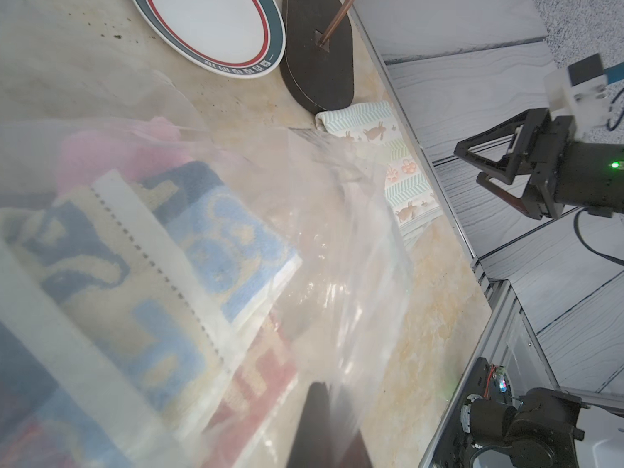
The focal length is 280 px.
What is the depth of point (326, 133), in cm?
37.5
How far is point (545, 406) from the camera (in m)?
0.36
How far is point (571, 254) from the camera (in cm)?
53.9
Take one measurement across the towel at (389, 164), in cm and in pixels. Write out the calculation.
Actual size ≈ 23.8 cm
Edge pixels: (347, 108), (431, 220)
Size in pixels = √((431 − 347)² + (220 − 108)²) = 140 px
